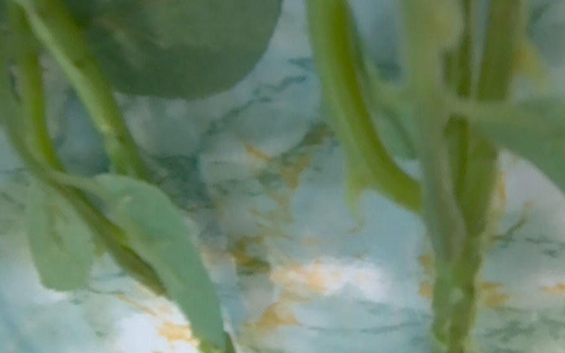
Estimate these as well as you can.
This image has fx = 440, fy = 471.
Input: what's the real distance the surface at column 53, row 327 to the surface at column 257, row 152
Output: Close to 87 millimetres.
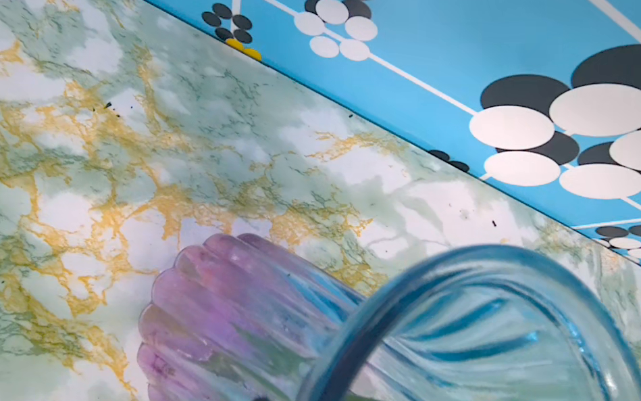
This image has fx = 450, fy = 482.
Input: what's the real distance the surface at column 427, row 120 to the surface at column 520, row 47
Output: Close to 96 millimetres.
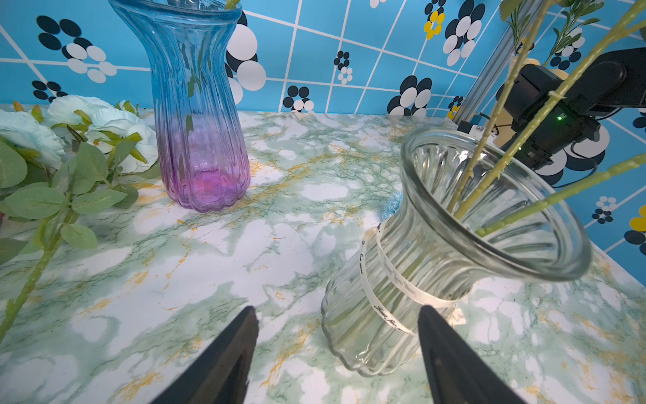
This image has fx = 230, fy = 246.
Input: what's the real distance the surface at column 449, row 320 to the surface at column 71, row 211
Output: Close to 364 millimetres.
